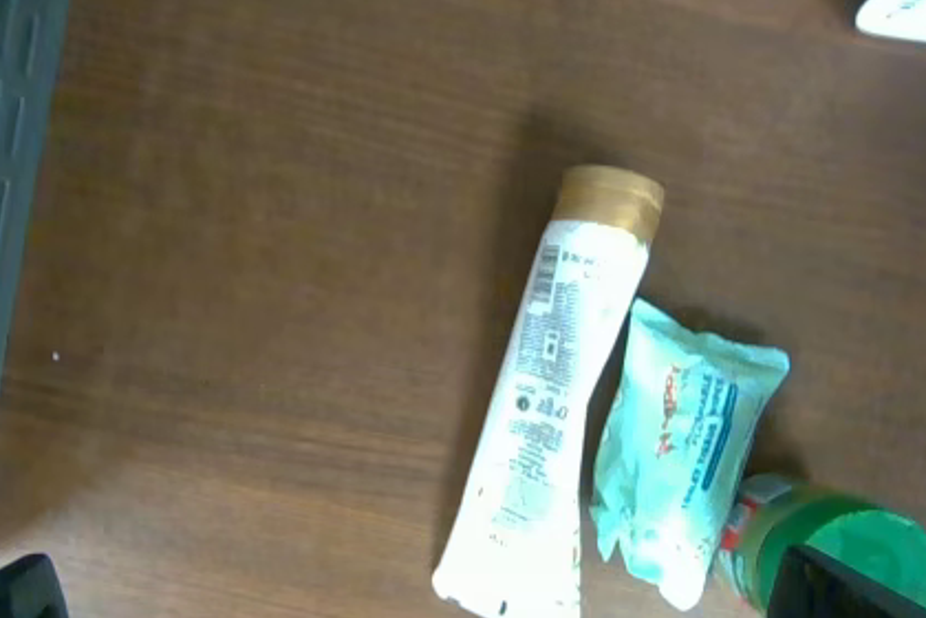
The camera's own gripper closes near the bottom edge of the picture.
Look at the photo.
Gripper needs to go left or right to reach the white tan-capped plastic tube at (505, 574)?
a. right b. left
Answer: a. right
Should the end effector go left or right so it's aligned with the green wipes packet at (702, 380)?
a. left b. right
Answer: b. right
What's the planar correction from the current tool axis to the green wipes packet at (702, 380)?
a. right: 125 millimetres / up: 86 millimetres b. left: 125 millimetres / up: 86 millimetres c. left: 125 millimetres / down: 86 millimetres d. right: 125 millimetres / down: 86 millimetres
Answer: d. right: 125 millimetres / down: 86 millimetres
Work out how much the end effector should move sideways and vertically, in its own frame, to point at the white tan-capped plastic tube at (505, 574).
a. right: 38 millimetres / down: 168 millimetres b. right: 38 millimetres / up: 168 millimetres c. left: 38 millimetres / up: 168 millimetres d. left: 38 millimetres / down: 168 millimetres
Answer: a. right: 38 millimetres / down: 168 millimetres
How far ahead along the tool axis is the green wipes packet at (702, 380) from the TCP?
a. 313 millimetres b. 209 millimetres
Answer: b. 209 millimetres
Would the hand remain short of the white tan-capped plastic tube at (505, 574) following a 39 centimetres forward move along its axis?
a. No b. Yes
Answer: a. No
